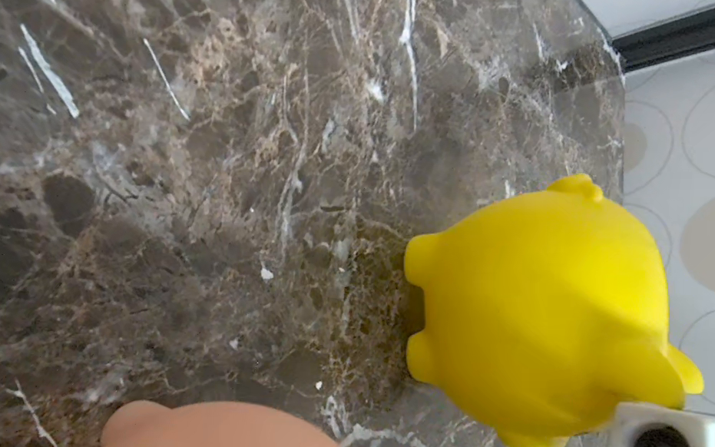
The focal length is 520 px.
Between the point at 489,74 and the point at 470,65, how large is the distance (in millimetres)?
29

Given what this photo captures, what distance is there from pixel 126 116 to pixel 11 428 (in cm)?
9.8

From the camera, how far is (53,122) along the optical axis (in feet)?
0.463

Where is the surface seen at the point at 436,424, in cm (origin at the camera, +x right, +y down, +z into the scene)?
(4.4, 11.1, 31.1)

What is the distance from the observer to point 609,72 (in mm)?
624

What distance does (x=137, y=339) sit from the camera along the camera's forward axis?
155 millimetres

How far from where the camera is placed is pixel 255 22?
0.216m

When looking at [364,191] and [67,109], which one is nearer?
[67,109]

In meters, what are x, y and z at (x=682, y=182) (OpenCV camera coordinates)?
(0.339, -0.032, 0.694)

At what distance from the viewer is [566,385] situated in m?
0.242

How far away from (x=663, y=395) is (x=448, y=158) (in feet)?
0.529

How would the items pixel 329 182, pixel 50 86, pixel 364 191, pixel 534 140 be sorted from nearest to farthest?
pixel 50 86, pixel 329 182, pixel 364 191, pixel 534 140

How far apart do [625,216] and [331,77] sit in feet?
0.469

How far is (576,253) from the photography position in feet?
0.828

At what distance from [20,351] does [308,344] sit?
12.6 centimetres

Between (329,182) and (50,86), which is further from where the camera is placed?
(329,182)

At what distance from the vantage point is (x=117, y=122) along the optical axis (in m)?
0.159

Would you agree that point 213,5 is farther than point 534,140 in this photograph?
No

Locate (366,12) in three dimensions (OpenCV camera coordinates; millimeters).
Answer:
(0, -95, 282)

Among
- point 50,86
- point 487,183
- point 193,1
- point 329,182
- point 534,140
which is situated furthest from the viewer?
point 534,140

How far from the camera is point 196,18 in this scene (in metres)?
0.191

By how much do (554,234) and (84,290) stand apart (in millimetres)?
201

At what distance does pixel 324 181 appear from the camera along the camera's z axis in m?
0.244
